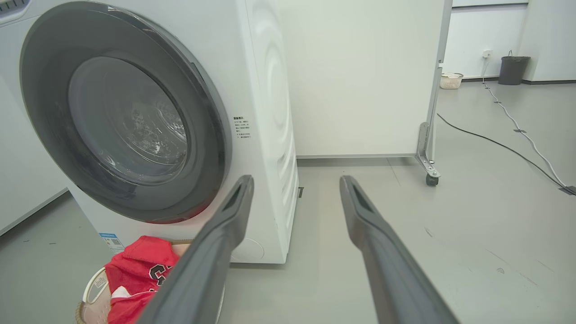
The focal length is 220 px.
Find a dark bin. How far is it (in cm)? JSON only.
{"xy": [515, 63], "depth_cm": 220.7}
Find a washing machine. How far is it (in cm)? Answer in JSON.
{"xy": [153, 81], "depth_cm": 43.9}
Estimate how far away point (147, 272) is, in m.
0.59
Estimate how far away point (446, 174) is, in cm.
105.3
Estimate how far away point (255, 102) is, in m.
0.44
